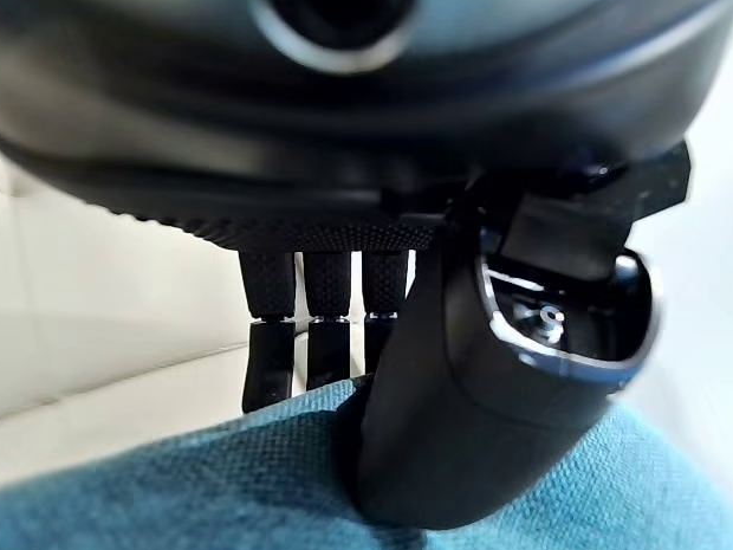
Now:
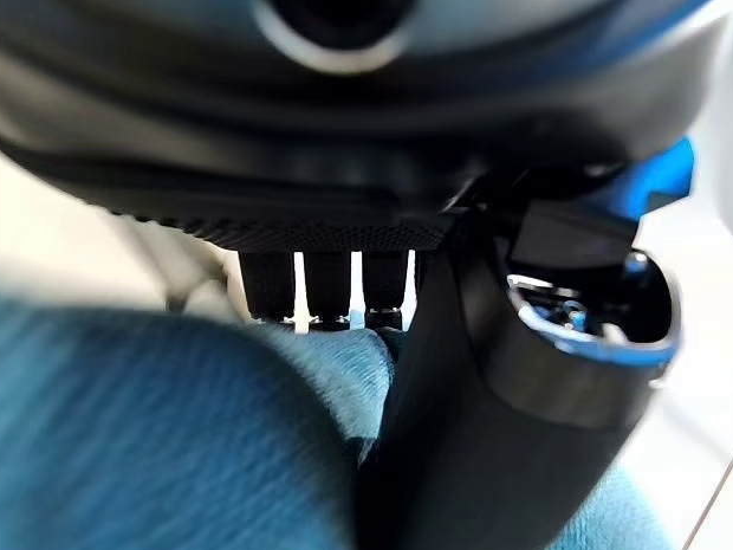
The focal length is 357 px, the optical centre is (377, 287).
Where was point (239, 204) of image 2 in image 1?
on the gripper
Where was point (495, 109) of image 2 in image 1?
on the gripper
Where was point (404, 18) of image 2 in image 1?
on the gripper
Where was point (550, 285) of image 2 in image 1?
moved
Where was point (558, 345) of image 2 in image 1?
moved
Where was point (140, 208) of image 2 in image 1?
on the gripper
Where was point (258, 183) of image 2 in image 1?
on the gripper
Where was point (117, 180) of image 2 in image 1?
on the gripper
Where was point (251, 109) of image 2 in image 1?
on the gripper
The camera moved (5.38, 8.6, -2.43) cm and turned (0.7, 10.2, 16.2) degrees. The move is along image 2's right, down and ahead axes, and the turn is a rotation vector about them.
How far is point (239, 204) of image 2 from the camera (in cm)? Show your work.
Match in image 1: it moves with the camera, so can't triangulate
Depth ≈ 6.7 cm
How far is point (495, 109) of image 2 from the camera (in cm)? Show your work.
Match in image 1: it moves with the camera, so can't triangulate
Depth ≈ 4.9 cm
